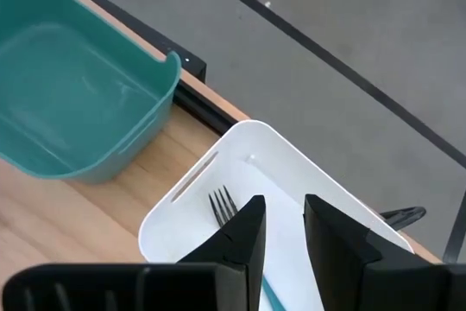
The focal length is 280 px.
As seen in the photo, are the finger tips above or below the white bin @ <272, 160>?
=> Below
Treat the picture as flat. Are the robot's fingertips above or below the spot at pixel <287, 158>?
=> Below
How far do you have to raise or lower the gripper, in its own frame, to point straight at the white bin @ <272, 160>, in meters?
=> Down: 0.045 meters
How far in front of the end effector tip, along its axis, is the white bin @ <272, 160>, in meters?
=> 0.163 meters
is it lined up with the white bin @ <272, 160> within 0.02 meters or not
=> No
